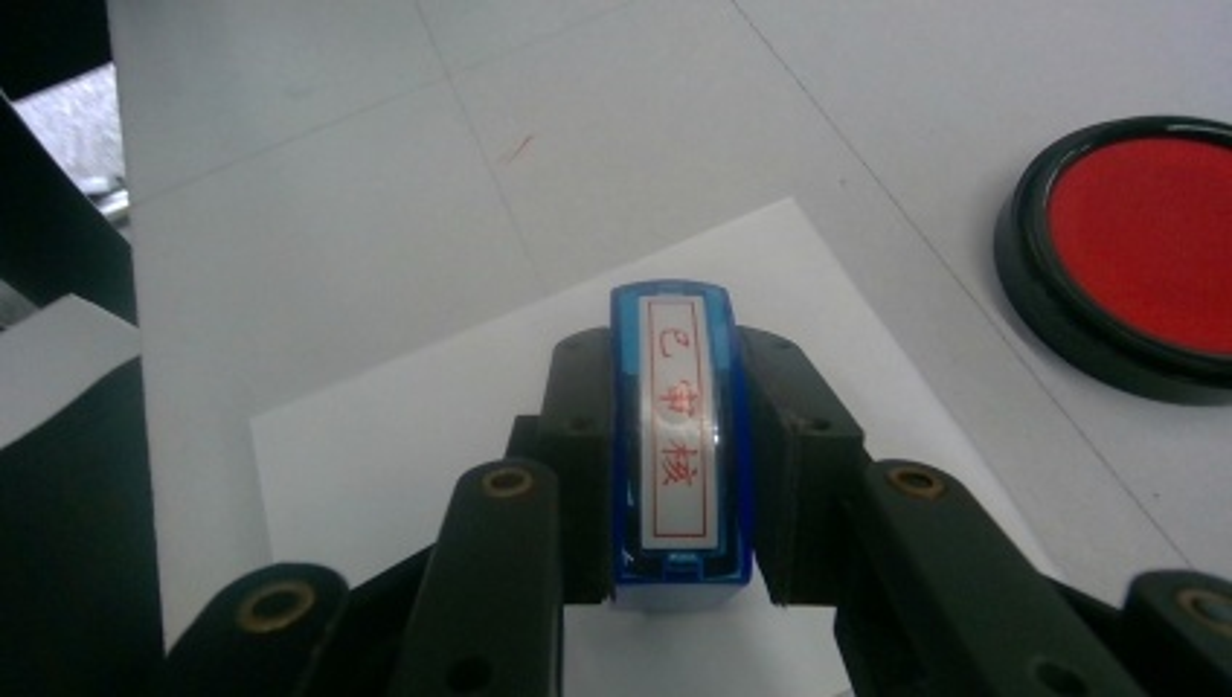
Report x, y, z in cm for the blue self-inking stamp, relative to the camera, with axes x right, y down, z forward. Answer: (0.9, 2.2, 8.3)
Using a camera-centered coordinate system with x right, y down, z forward, where is the white label, in cm? Answer: (0.9, 0.4, 8.6)
